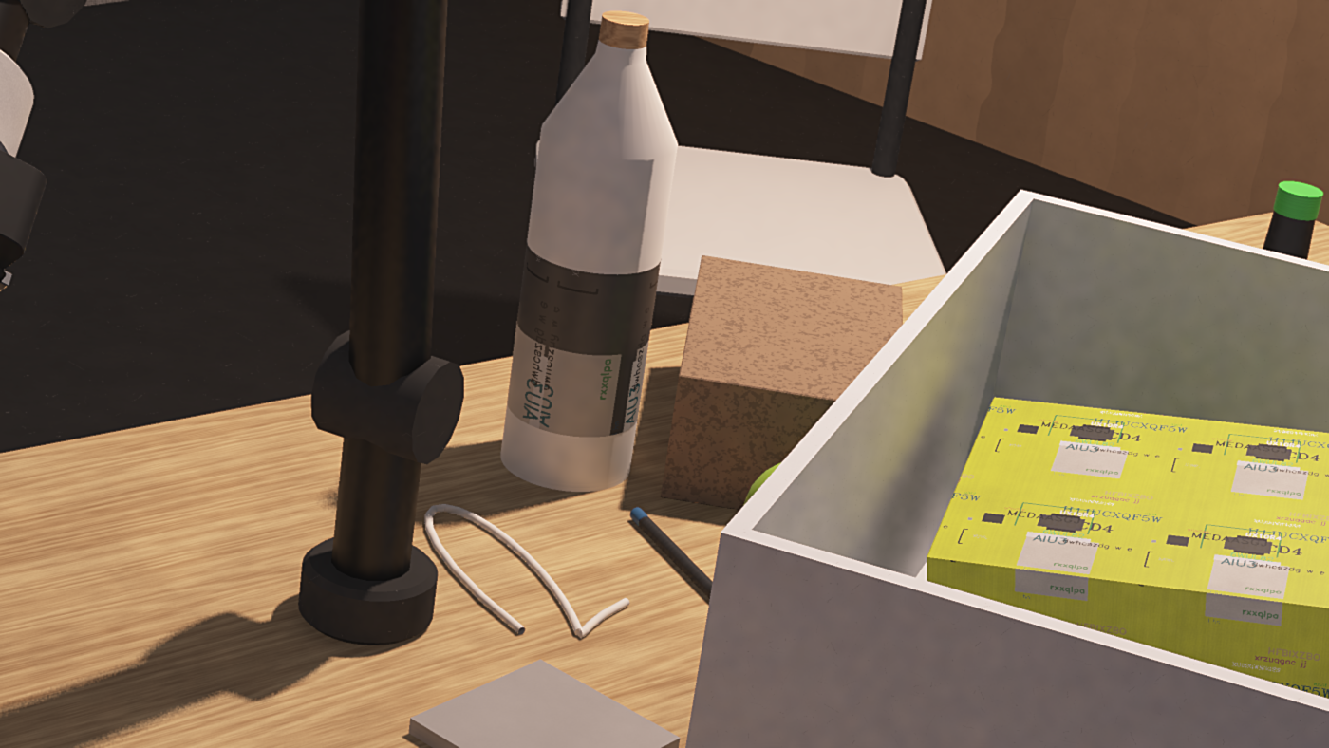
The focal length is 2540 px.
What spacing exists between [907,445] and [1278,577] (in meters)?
0.228

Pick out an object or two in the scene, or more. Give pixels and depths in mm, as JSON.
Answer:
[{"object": "pen", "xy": [672, 551], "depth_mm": 1603}, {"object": "box", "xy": [765, 369], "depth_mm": 1681}]

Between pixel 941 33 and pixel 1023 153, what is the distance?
28.0 centimetres

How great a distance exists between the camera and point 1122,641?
1.114 metres

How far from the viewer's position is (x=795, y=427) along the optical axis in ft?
5.450

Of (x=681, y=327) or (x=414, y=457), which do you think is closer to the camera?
(x=414, y=457)

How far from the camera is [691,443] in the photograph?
5.483 ft

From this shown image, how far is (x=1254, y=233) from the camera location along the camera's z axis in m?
2.385

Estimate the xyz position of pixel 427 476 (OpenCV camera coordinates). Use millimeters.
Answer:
(-155, 68, 1669)

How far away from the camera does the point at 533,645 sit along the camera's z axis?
1.484 metres

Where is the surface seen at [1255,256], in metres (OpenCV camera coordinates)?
(0.379, -0.075, 1.632)

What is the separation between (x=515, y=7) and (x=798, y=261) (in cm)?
260.8

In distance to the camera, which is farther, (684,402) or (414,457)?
(684,402)

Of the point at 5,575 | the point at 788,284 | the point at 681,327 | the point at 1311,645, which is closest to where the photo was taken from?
the point at 1311,645

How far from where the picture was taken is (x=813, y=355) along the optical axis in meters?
1.716

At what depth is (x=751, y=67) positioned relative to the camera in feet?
16.424

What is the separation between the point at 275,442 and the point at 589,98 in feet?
1.037

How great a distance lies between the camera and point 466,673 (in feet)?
4.739
